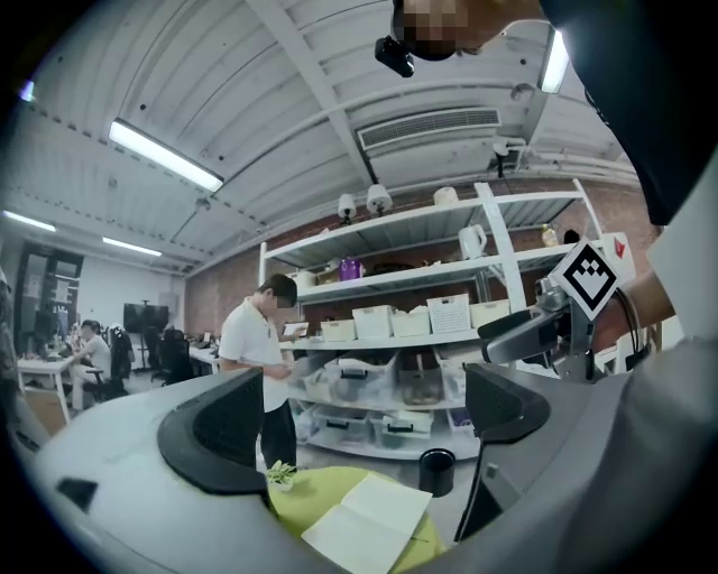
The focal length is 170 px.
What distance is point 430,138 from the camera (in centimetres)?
117.5

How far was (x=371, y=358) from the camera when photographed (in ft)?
4.691

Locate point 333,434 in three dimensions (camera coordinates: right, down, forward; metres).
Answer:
(-0.246, 1.176, 1.081)

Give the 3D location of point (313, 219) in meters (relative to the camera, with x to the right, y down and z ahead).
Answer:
(-0.719, -0.942, 2.237)

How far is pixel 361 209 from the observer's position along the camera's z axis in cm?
201.5

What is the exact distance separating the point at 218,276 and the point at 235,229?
1.145 meters

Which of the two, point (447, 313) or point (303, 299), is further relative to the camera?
point (303, 299)

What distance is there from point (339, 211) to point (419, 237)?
0.773 m

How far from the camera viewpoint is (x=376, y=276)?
44.76 inches

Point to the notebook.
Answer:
[368,520]

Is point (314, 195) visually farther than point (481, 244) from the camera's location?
Yes

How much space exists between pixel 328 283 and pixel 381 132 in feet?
4.514

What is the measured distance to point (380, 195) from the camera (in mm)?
1263

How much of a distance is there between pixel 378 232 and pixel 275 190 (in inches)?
65.89

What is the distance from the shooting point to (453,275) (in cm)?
119.9

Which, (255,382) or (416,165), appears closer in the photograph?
(255,382)

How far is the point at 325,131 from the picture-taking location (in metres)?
1.287

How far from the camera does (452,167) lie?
1447 millimetres
